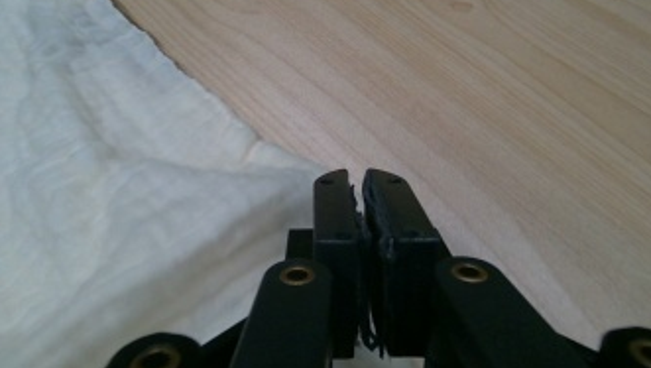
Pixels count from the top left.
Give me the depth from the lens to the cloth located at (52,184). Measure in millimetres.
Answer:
Approx. 144 mm.
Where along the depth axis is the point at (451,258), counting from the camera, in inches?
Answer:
Approx. 2.9 in.
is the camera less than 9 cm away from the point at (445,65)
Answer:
No.
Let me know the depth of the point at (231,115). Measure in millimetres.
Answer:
Approx. 155 mm.
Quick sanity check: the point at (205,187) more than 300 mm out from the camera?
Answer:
No.
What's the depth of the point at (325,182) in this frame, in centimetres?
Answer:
Approx. 10.0 cm.
